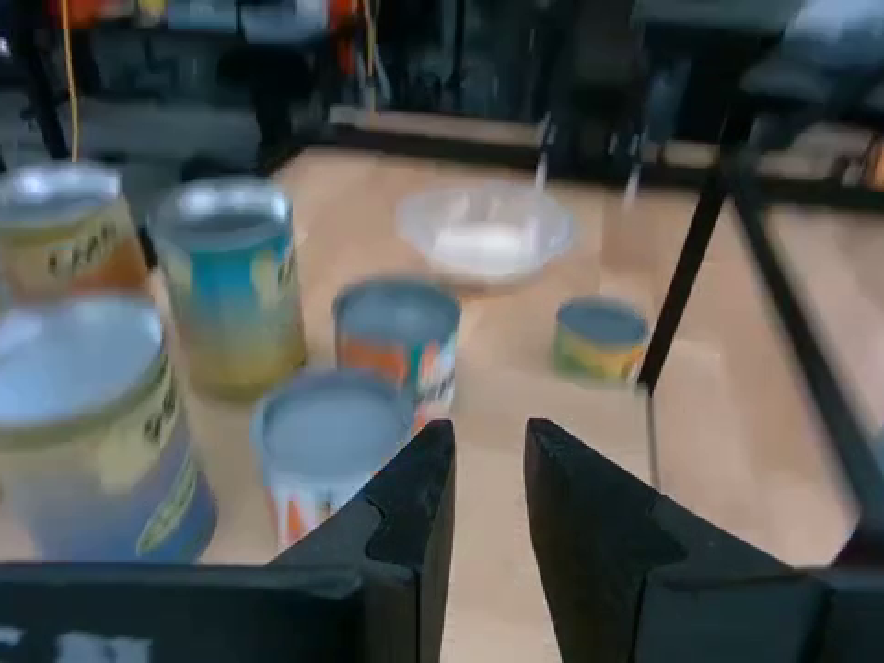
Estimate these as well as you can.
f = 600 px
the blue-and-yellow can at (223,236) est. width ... 5.9 centimeters
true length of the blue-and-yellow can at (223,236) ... 11.2 centimeters
